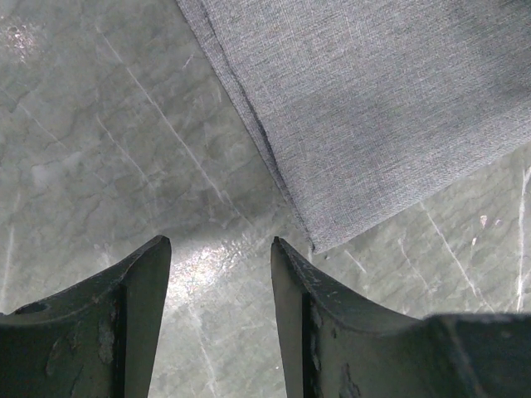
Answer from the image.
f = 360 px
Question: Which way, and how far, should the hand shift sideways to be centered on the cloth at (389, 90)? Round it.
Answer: Right 0.08 m

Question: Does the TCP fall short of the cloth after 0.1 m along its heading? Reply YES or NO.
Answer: NO

